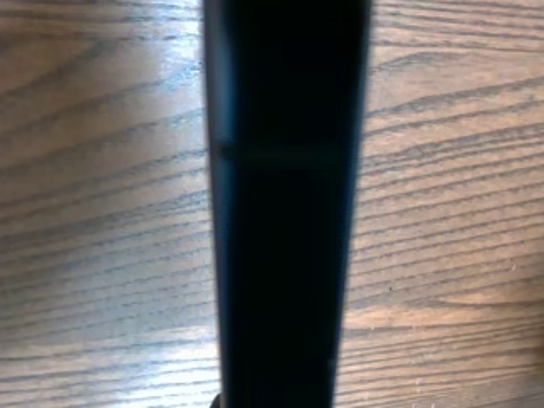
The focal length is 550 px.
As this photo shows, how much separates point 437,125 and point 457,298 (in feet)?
0.306

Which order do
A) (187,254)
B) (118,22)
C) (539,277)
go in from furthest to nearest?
(539,277)
(187,254)
(118,22)

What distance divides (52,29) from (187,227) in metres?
0.088

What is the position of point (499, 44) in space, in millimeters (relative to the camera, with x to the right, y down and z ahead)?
(102, -71, 244)

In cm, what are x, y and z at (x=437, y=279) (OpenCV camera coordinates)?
(8.4, 3.8, 27.2)

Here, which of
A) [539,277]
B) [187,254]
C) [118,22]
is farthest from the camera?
[539,277]

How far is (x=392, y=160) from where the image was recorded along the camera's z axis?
246 millimetres

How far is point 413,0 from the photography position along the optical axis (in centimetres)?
22.8

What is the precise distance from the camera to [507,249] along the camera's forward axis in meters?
0.280

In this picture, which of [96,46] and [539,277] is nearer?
[96,46]

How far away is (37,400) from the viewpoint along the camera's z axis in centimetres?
23.0

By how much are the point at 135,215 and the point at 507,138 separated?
176mm

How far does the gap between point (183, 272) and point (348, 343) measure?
3.64 inches

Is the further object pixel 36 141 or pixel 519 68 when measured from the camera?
pixel 519 68

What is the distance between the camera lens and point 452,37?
0.237 meters

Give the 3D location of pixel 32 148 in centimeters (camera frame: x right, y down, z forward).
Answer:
(-8.7, -2.0, 20.2)

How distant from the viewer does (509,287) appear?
0.945 ft

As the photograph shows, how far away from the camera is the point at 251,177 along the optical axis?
40mm

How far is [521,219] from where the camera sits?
0.276 metres

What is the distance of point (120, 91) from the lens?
20.5 cm

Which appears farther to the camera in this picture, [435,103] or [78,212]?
[435,103]

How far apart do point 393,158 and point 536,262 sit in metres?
0.110

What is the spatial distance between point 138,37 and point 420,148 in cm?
13.0
